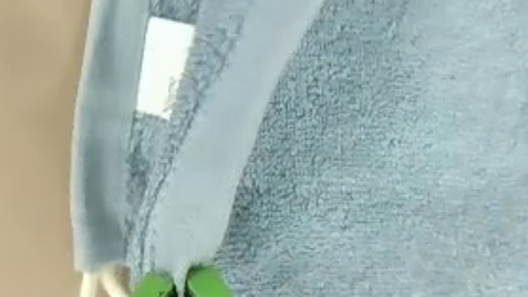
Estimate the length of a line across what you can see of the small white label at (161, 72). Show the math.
Physical span ≈ 3.0 cm
Edges: (152, 115), (172, 21)
Span in pixels = √((172 - 152)² + (115 - 21)²) = 96 px
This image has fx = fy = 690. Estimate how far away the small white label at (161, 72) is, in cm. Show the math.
Distance = focal length · physical span / span in pixels = 690 · 3.0 / 96 = 21.6 cm
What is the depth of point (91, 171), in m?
0.22
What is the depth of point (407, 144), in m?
0.21
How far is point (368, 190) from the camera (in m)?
0.22
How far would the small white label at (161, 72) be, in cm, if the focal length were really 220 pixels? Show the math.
Distance = focal length · physical span / span in pixels = 220 · 3.0 / 96 = 6.9 cm
